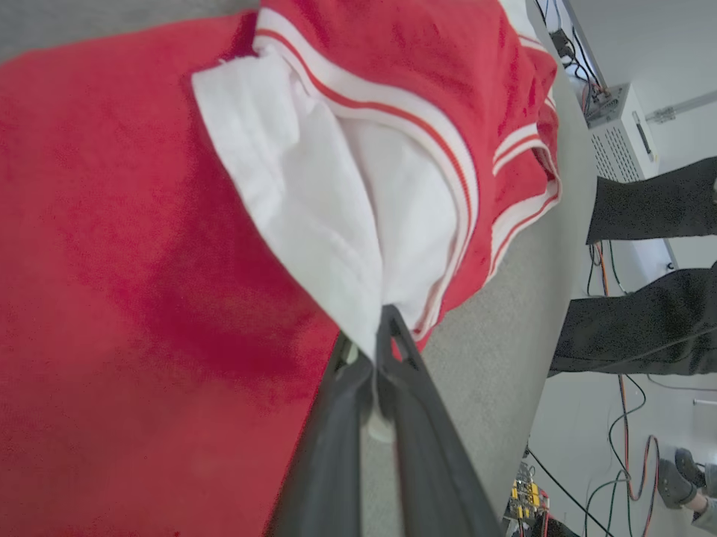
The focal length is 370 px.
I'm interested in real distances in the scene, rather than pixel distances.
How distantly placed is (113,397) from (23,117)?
0.091 metres

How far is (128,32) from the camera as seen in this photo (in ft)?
0.454

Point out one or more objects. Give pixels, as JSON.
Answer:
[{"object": "white panel", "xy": [319, 186]}]

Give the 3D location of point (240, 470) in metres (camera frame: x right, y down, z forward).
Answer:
(-0.043, 0.074, 0.136)

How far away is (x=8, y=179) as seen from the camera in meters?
0.109

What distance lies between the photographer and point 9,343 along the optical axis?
105mm

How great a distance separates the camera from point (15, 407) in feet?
0.342

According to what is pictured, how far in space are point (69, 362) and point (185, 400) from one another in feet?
0.121

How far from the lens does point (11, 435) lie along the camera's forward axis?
0.338 ft

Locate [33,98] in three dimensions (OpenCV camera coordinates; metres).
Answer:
(-0.101, -0.053, 0.113)

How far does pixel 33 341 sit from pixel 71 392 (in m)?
0.018

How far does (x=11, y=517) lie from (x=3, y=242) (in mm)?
77

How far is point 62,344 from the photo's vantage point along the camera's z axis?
11.2 centimetres

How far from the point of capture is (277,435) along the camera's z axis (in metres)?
0.143

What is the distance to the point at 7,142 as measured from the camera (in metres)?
0.109
